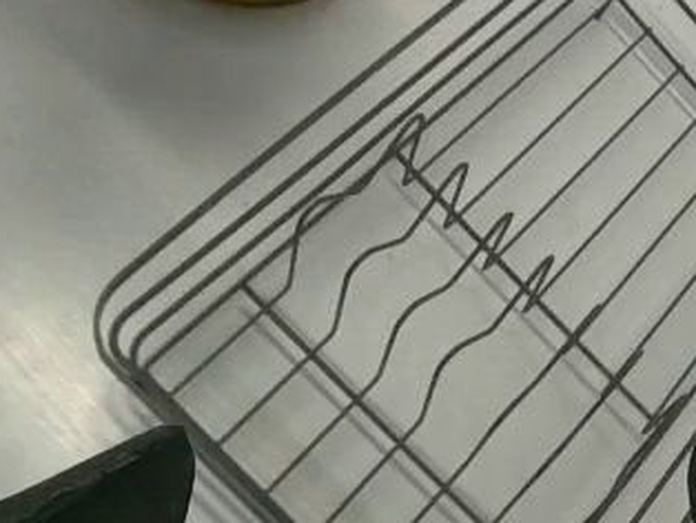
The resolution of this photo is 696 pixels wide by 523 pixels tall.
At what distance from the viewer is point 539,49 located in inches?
20.69

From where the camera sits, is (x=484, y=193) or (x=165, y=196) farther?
(x=484, y=193)

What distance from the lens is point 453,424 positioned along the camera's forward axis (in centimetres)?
43.9

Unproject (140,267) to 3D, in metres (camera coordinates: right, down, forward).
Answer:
(-0.096, 0.004, 0.428)

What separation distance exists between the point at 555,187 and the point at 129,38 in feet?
0.784

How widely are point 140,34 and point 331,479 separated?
0.243 m

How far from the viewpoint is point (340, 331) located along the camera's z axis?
17.33 inches

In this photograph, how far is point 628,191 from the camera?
510mm

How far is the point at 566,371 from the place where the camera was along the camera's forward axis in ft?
1.523

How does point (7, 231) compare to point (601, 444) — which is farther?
point (601, 444)

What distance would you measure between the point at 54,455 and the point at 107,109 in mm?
168

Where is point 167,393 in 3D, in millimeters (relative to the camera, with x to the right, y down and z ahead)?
(-81, 61, 408)

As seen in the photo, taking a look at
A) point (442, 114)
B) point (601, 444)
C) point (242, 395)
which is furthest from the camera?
point (442, 114)

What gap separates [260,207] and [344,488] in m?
0.147

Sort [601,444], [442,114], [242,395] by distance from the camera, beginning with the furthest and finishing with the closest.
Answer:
[442,114]
[601,444]
[242,395]

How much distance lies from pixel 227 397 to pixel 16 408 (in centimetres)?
8.9

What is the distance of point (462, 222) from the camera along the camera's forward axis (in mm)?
469

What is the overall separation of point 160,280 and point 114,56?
117mm

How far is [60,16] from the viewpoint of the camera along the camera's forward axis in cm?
45.8

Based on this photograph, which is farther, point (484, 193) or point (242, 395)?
point (484, 193)

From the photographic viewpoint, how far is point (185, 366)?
16.44 inches

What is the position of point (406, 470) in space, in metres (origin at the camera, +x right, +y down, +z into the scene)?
(0.029, 0.104, 0.426)

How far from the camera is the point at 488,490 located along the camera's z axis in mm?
432
